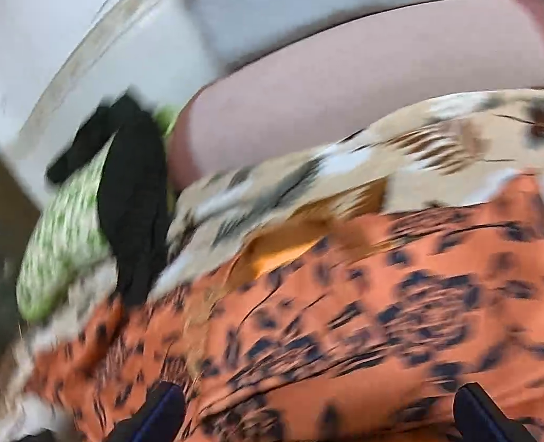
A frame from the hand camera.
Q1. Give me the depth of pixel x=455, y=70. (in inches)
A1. 15.1 in.

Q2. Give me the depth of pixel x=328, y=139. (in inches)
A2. 19.1 in.

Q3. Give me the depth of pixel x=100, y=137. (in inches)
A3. 25.9 in.

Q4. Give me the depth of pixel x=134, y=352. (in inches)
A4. 12.9 in.

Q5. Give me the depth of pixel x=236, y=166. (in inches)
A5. 22.3 in.

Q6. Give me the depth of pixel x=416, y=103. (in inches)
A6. 16.1 in.

